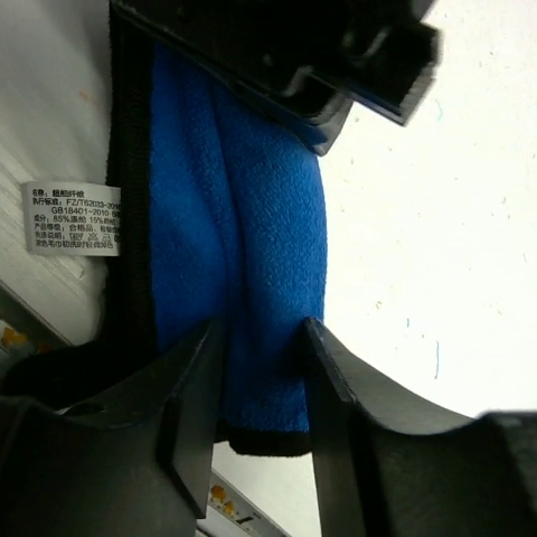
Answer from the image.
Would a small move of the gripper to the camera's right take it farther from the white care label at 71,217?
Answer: yes
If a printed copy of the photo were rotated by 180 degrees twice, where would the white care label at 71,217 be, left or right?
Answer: left
